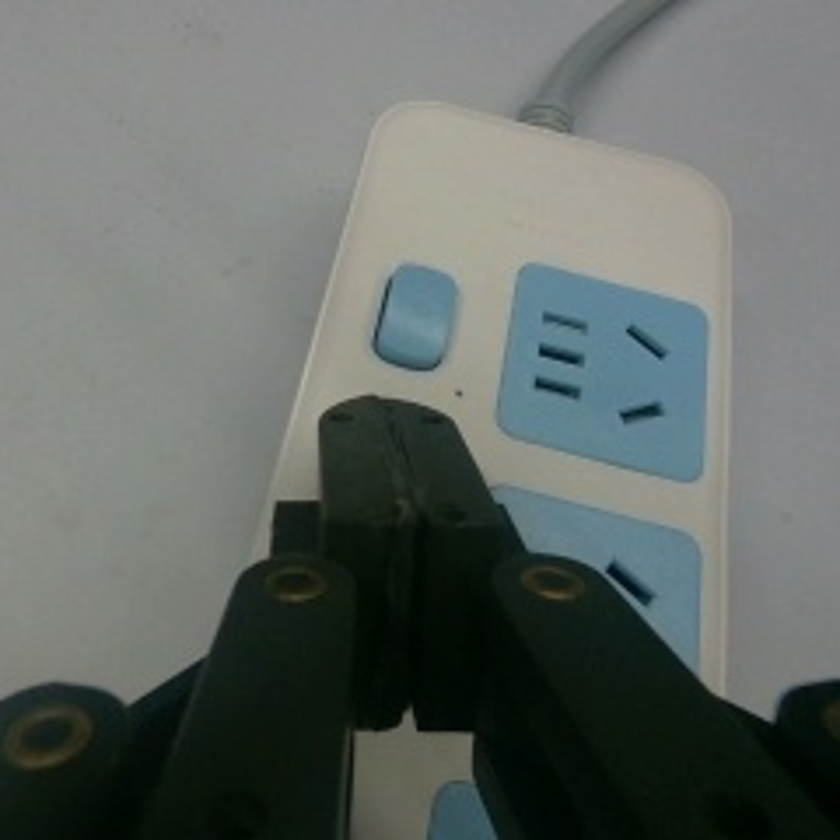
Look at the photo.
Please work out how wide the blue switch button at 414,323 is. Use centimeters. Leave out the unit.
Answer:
1.1
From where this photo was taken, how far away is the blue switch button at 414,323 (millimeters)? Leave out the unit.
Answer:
123
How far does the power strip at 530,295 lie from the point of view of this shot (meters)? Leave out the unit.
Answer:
0.129
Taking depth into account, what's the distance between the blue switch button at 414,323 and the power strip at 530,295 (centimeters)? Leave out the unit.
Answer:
2.2
